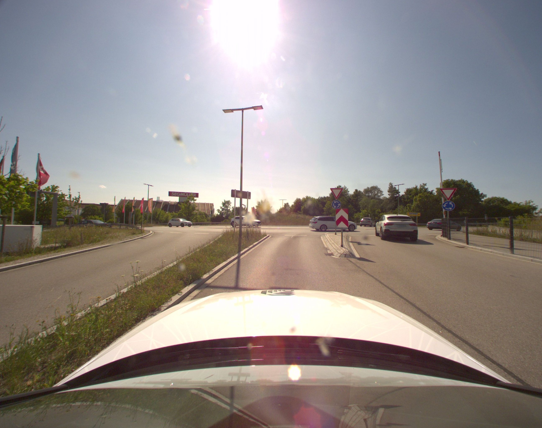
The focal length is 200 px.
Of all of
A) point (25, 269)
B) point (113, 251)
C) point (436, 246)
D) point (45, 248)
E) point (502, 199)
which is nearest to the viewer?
point (25, 269)

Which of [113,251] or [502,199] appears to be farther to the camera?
[502,199]

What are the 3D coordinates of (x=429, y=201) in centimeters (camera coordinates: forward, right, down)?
(4974, 3791, -263)

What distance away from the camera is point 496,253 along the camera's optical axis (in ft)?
24.8

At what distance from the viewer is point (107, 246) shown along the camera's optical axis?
972cm

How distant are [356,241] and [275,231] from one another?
27.5 feet

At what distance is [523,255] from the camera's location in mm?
6781

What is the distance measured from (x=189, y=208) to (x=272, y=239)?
53.2 m

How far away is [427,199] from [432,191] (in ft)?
43.8

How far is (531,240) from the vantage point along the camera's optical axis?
12.1 metres

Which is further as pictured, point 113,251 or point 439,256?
point 113,251

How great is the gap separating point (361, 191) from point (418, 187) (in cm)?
1840

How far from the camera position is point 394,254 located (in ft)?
24.7

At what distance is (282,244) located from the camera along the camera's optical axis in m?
10.1

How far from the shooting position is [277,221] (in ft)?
120

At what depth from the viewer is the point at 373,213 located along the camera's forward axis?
52707 millimetres

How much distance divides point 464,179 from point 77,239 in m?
81.5

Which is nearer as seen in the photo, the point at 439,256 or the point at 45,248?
the point at 439,256

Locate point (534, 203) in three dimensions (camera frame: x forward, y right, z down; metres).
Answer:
(49.59, 63.49, -2.17)

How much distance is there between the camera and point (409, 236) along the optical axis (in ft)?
37.1

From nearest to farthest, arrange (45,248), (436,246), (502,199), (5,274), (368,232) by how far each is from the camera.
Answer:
(5,274) → (436,246) → (45,248) → (368,232) → (502,199)

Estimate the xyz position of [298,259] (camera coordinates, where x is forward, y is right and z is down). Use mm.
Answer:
(6956, 813, 1563)

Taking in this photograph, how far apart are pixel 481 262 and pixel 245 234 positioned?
376 inches
